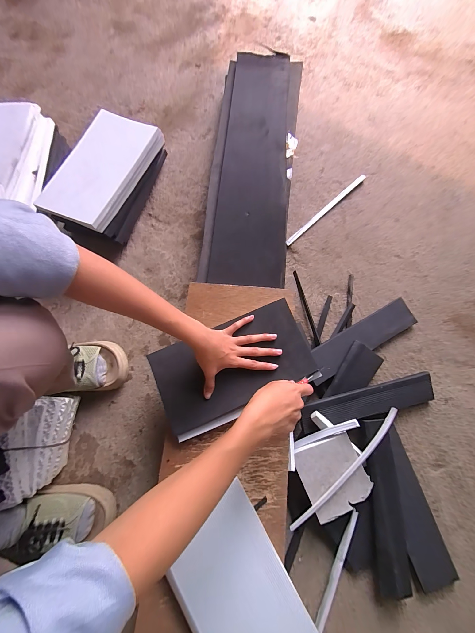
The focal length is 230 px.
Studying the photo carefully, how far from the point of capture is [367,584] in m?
0.416

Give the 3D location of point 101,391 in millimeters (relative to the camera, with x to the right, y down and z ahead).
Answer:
(-303, 166, 517)

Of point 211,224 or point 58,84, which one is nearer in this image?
point 211,224

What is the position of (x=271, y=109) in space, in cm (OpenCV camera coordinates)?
(8.8, -53.5, 60.2)

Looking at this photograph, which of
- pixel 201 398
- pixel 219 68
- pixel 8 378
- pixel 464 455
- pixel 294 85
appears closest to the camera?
pixel 8 378

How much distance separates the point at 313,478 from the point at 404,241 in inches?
22.72

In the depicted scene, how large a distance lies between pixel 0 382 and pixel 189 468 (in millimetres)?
199

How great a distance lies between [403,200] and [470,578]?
0.801 metres

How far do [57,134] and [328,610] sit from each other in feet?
3.894

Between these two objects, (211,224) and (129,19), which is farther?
(129,19)

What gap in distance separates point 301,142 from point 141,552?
34.09 inches

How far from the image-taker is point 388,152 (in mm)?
644

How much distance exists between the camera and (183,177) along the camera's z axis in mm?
637

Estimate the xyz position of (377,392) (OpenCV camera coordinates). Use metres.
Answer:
(0.279, 0.151, 0.462)

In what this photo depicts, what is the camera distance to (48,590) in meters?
0.167

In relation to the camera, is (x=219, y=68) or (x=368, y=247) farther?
(x=219, y=68)

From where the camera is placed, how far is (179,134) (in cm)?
66.5

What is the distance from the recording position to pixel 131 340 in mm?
542

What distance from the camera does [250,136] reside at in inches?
22.97

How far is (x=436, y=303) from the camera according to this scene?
54.0 cm

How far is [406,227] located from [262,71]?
57.9cm

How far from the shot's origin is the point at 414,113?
2.251 feet

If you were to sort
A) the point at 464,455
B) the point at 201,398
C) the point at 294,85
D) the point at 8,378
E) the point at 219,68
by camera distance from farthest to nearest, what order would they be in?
1. the point at 219,68
2. the point at 294,85
3. the point at 464,455
4. the point at 201,398
5. the point at 8,378
